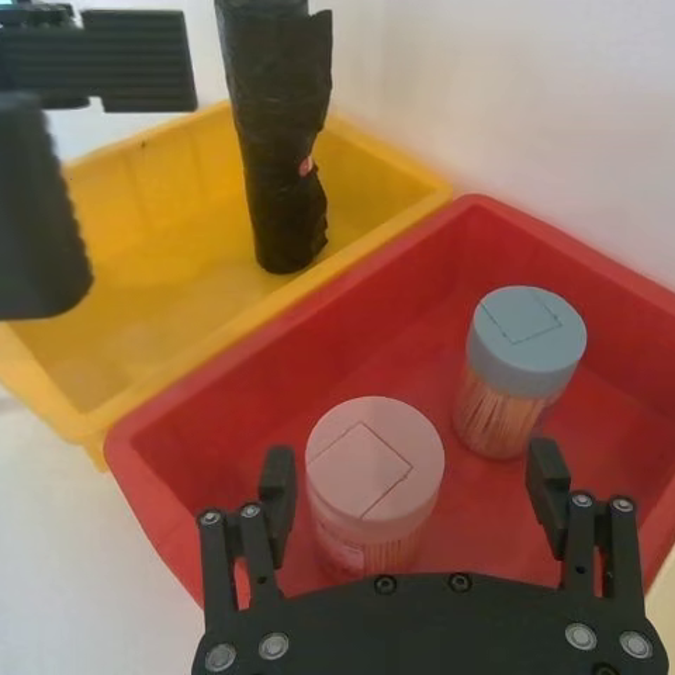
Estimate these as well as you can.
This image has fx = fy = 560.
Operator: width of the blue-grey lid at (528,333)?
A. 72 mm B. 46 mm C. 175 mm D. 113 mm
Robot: B.
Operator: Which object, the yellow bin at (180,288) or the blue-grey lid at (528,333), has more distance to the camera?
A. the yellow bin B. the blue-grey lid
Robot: A.
